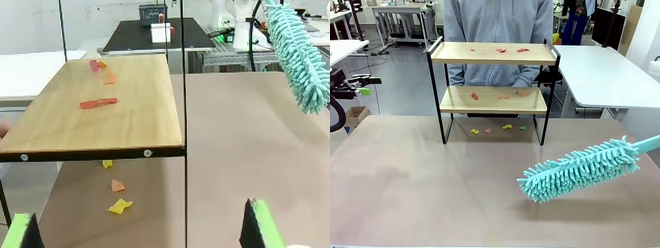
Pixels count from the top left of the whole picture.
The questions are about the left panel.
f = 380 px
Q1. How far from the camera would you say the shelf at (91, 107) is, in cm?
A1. 46.4cm

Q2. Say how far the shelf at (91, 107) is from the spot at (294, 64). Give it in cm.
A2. 44.6cm

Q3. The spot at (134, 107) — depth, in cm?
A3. 46.2cm

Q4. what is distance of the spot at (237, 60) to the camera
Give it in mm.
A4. 2112mm

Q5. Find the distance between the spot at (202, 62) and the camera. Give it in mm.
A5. 2119mm

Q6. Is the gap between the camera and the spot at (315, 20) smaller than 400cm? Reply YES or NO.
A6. YES

